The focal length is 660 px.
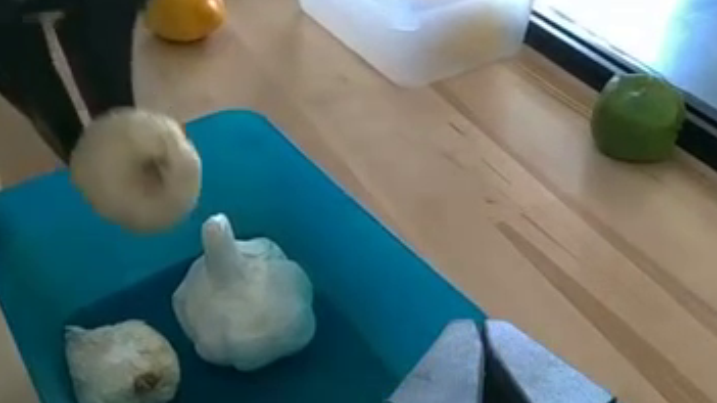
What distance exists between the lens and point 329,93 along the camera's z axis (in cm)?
45.5

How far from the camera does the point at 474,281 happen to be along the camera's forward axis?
314 millimetres

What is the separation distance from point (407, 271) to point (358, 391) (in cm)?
6.1

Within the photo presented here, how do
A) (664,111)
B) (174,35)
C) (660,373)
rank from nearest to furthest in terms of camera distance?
(660,373), (664,111), (174,35)

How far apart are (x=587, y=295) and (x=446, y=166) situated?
0.392 ft

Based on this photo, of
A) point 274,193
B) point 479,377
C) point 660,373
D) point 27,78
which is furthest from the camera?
point 274,193

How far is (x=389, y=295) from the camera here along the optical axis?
0.26 m

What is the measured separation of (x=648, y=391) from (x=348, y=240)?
0.14 metres

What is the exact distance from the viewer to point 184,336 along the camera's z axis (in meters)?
0.30

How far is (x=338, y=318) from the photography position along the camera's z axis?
0.30 metres

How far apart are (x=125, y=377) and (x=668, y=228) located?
0.877 ft

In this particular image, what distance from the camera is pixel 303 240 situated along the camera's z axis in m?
0.31

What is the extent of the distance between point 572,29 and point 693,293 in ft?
0.78

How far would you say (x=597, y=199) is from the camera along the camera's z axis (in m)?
0.35

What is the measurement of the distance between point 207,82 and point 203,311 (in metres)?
0.25

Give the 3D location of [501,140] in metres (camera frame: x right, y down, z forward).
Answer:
(0.089, -0.037, 0.403)

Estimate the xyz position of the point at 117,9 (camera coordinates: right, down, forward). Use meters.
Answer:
(-0.085, -0.069, 0.251)

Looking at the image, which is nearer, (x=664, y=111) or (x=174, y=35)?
(x=664, y=111)

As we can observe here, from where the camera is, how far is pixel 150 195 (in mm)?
230

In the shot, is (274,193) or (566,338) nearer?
(566,338)

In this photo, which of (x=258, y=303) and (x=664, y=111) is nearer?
(x=258, y=303)

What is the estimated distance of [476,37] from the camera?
44.8 centimetres

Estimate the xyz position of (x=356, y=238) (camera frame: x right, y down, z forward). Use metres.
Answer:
(0.000, 0.015, 0.270)
